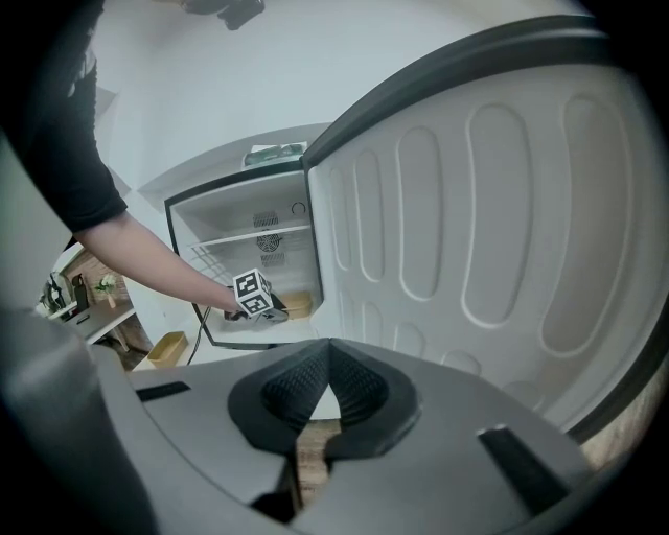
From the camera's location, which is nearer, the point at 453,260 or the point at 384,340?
the point at 453,260

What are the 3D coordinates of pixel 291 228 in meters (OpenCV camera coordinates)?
(-0.100, -0.083, 0.357)

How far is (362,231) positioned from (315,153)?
13.7 cm

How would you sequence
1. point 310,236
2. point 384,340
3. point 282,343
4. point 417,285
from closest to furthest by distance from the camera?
point 417,285
point 384,340
point 282,343
point 310,236

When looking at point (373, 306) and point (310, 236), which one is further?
point (310, 236)

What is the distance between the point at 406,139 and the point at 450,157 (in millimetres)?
41

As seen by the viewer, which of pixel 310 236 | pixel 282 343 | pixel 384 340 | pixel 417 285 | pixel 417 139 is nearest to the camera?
pixel 417 139

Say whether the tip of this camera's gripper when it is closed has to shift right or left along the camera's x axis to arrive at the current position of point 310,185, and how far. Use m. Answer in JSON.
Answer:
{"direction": "left", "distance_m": 0.028}

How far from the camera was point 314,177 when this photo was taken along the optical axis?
21.9 cm

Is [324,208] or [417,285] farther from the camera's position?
[324,208]

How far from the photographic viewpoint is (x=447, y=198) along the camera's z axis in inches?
3.55

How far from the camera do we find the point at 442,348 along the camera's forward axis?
0.116 m

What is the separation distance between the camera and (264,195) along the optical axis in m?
0.415

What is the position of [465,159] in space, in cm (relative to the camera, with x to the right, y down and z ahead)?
(8.2, -6.5, 7.0)

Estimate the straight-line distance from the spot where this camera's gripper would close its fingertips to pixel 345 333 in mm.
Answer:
200

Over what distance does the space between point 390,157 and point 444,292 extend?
12.2 centimetres

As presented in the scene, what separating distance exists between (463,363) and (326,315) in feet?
0.735

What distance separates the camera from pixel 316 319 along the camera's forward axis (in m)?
0.274

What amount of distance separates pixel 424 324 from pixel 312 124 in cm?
68.3

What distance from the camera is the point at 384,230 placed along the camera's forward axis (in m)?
0.152

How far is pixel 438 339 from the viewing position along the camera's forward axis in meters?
0.119

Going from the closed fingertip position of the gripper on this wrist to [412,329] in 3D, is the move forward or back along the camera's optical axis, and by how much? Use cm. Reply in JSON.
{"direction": "forward", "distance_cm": 4.0}

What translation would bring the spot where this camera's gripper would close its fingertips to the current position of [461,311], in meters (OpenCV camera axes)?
(0.104, -0.016, -0.009)

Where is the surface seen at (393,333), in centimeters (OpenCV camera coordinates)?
(7.1, 8.3, 17.2)

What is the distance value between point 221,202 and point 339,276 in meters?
0.378

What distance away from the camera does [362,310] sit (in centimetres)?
22.0

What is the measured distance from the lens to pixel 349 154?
0.159m
